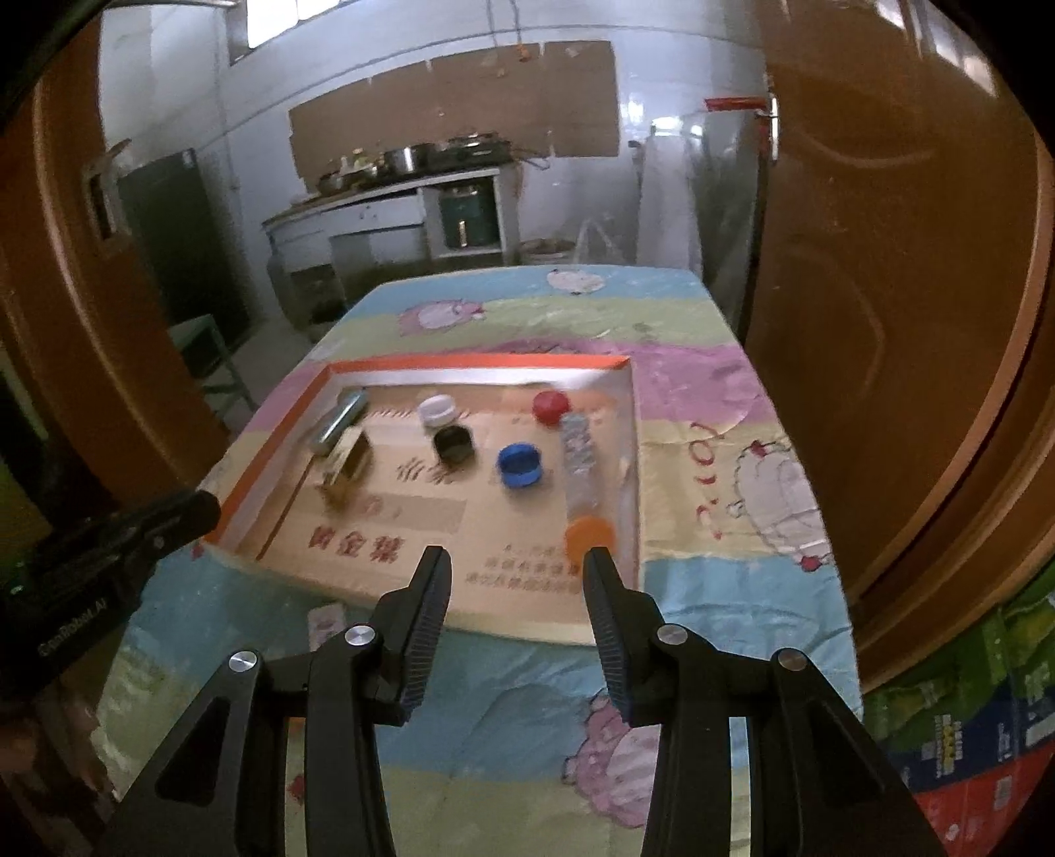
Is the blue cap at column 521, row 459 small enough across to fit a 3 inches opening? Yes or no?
Yes
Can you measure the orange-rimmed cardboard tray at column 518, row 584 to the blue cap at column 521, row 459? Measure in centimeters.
It's about 8.6 centimeters.
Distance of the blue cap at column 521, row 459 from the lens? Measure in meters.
0.276 meters from the camera.
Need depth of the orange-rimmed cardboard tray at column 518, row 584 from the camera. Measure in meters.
Roughly 0.228 meters from the viewpoint.
